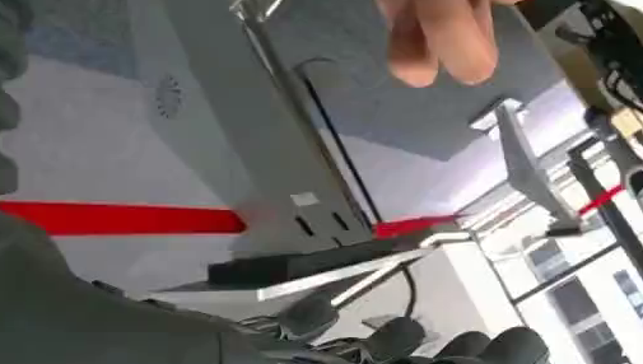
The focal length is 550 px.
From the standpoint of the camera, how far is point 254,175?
1.073 m

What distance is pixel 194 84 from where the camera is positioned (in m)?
1.136

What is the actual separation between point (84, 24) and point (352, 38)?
97.7cm

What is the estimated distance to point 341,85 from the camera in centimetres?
243.8

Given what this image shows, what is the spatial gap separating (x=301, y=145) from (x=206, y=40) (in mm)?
293

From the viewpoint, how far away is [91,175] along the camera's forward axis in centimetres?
214.2

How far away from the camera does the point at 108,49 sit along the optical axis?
1674 millimetres

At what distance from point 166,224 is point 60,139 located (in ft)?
3.816

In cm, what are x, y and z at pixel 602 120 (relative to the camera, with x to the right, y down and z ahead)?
(101.4, -22.4, 189.6)

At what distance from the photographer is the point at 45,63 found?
161.5 cm

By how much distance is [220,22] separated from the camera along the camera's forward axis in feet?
4.139

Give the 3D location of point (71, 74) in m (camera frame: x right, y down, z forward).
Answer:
(-0.712, -0.307, 1.691)

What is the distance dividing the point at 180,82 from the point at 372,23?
116.7 cm

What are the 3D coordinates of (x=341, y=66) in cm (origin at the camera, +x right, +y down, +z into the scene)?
(9.1, -47.3, 231.0)

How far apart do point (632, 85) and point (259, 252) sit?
1.438m

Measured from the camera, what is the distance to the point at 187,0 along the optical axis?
123.3 cm

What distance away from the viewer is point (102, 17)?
61.60 inches

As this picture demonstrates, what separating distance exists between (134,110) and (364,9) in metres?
0.886
